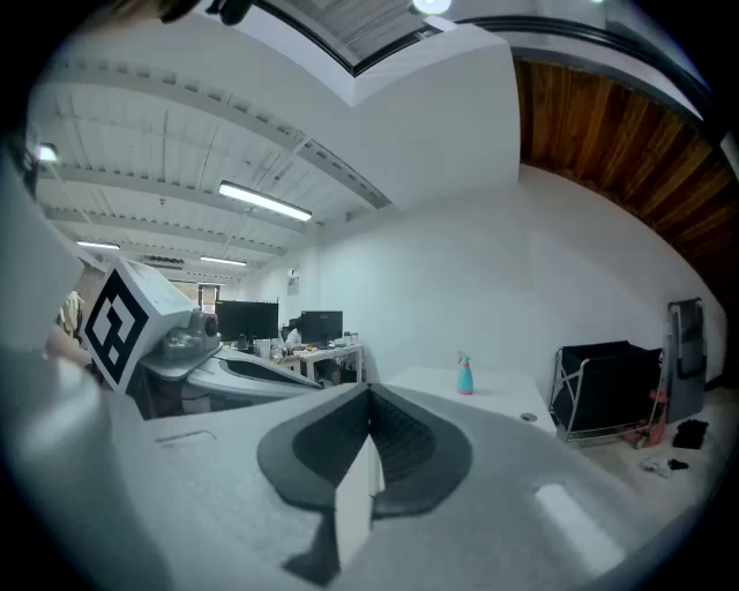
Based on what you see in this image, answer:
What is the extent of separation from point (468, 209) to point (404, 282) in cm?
108.7

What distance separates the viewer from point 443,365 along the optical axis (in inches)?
66.64

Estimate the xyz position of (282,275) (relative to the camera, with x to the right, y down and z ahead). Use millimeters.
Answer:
(-2042, -492, 3704)

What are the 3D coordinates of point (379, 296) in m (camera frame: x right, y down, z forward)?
(0.099, -0.009, 2.242)

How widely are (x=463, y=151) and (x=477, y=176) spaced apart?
14.74 inches

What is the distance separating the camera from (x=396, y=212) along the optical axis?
2.15 meters

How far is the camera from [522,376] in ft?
2.52

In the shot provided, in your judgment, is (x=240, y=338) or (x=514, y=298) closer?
(x=240, y=338)

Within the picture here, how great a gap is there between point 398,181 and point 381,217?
709 mm

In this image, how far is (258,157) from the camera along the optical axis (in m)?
1.41

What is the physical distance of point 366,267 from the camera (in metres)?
2.39

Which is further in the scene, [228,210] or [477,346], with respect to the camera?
[228,210]

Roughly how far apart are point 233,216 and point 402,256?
118.81 inches

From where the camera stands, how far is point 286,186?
197.8cm

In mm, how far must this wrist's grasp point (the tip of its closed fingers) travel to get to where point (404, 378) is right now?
1011

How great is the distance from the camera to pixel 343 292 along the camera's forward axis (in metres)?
2.64

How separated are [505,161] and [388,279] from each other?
1785 mm

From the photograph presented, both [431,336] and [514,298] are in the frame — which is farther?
[431,336]

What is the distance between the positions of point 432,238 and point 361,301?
4.055 feet

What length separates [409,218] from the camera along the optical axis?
80.16 inches

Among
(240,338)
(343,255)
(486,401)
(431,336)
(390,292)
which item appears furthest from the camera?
(343,255)

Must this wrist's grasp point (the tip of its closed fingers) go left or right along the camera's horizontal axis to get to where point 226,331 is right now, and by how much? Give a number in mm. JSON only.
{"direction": "left", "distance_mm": 1216}

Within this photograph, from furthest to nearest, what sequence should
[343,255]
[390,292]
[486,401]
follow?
[343,255]
[390,292]
[486,401]

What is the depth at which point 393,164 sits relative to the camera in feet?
4.52

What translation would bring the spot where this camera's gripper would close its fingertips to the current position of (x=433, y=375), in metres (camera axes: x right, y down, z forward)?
(0.394, 0.441, 0.892)

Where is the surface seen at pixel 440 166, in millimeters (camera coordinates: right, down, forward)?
(651, -1231, 1356)

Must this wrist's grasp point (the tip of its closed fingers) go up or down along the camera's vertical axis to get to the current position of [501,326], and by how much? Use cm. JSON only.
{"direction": "down", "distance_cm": 22.1}
